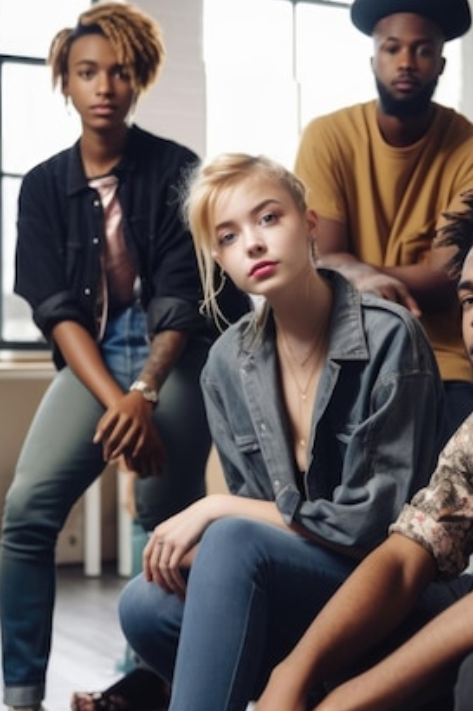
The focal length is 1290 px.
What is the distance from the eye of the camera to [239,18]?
227 inches

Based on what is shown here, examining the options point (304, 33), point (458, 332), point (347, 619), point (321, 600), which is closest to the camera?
point (347, 619)

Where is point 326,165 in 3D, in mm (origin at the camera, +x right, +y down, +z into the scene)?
(184, -389, 2627)

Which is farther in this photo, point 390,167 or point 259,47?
point 259,47

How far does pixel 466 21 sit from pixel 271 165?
2.64ft

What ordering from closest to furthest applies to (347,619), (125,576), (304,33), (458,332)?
(347,619) → (458,332) → (125,576) → (304,33)

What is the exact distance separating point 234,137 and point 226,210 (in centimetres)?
374

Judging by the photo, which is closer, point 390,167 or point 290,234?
point 290,234

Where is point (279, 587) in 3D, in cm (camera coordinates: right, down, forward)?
(6, 32, 179)

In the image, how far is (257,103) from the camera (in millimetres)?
5782

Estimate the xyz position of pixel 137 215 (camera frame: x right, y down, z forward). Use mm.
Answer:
(-208, -294, 2722)

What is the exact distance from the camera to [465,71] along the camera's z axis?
6060mm

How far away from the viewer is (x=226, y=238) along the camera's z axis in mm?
2047

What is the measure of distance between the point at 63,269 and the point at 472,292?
1380 mm

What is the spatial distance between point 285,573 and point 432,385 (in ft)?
1.27

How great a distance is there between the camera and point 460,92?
6057 mm

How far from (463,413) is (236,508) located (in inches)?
26.3

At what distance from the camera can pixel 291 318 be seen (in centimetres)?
207

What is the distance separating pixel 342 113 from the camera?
8.92 ft

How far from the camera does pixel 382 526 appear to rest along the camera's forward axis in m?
1.85

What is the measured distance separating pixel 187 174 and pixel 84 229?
0.83 ft

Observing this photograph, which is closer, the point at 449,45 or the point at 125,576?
the point at 125,576

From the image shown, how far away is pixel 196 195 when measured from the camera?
2.09m
